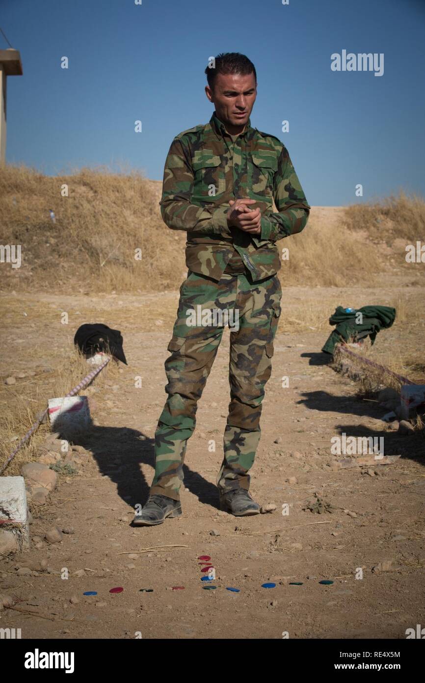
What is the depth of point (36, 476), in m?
3.865
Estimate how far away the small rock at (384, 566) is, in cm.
268.2
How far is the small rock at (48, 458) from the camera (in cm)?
426.2
